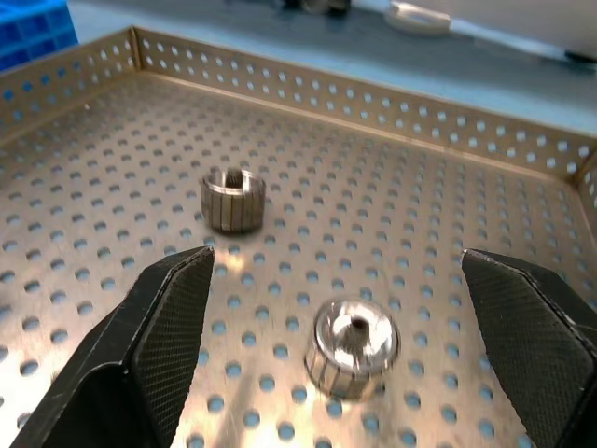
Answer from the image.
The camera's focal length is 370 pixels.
What distance separates the metal roller at x=233, y=193 from the camera? Measure in centimeters.
19.1 centimetres
Teleop here, how wide is the metal roller at x=233, y=193 so I can set the jaws? Measure in centimeters.
3.4 centimetres
